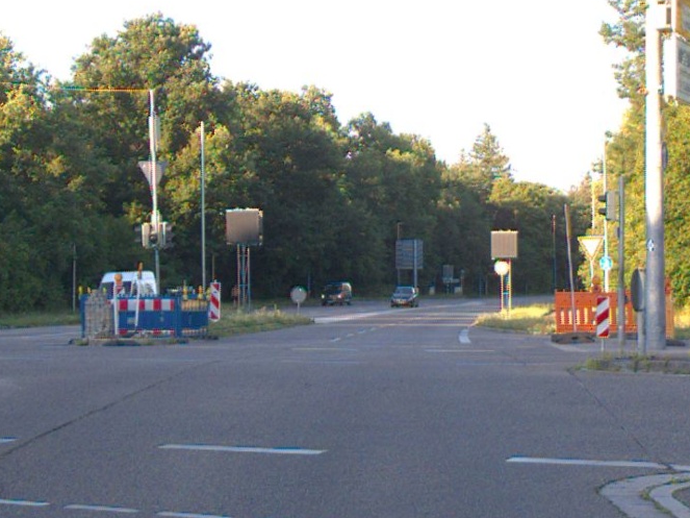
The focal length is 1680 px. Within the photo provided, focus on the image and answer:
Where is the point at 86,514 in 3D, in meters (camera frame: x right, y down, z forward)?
(-1.59, 1.50, 10.39)

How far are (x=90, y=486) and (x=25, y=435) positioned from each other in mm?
3952

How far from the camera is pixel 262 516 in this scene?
10260mm

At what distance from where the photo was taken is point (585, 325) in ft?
128

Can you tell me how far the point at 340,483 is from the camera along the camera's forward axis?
39.0 feet

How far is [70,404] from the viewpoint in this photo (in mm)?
18928

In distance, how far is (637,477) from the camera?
1210 cm

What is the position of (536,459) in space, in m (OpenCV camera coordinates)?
(1.48, 1.48, 12.99)

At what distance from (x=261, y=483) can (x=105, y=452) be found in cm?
253

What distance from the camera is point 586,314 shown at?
39.1 metres

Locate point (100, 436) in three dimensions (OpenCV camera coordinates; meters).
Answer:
(-2.22, 1.53, 15.37)

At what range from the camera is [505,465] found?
41.8ft

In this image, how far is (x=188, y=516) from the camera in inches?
406

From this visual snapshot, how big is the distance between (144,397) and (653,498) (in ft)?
32.1

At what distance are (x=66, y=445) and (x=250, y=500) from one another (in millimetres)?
4080

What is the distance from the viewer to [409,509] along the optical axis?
1054cm

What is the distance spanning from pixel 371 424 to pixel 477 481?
4119mm
